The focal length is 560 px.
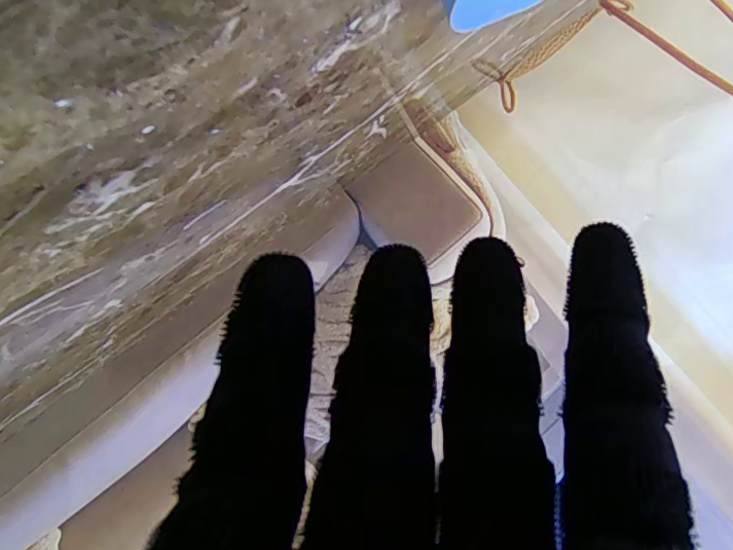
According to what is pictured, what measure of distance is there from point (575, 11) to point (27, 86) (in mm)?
464

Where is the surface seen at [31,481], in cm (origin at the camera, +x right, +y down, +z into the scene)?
(-27.8, 17.4, 53.5)

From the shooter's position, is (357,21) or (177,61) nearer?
(177,61)

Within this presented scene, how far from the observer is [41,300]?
10.44 inches

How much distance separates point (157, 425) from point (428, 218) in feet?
0.999

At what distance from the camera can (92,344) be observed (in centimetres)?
41.9

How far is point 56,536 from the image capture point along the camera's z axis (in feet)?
1.762

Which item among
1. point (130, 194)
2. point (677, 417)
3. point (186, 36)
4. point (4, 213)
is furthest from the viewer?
point (677, 417)

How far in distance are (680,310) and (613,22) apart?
0.996 feet

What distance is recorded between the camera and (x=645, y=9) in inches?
21.14

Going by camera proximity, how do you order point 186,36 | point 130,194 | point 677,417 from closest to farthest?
point 186,36, point 130,194, point 677,417

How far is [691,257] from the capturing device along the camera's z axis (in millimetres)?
486

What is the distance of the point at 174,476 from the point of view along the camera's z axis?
53.8cm

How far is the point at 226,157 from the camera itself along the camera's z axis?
247 mm

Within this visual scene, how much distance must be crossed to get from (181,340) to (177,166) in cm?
34.1

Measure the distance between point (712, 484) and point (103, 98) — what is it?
522mm

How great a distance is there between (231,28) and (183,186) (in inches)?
3.86

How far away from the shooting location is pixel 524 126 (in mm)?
524

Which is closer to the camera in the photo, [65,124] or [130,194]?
[65,124]

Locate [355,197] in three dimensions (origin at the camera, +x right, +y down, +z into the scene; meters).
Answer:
(-0.007, -0.072, 0.523)

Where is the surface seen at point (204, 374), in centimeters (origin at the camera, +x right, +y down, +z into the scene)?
(-14.1, 8.8, 54.0)

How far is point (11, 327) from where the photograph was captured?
0.271 meters
